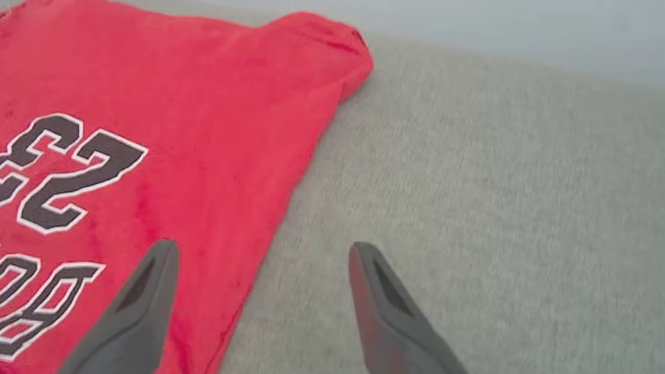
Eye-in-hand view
[INFO] depth to the surface at (x=649, y=320): 0.234 m
[INFO] distance between the surface at (x=37, y=33) and the surface at (x=6, y=13): 0.055 m
[INFO] distance from camera to the surface at (x=94, y=97): 0.295 m
[INFO] distance the surface at (x=210, y=111) to the surface at (x=562, y=187): 0.221 m
[INFO] farther from viewpoint the surface at (x=6, y=13) vs the surface at (x=562, y=187): the surface at (x=6, y=13)
[INFO] the surface at (x=37, y=33) camera depth: 0.344 m
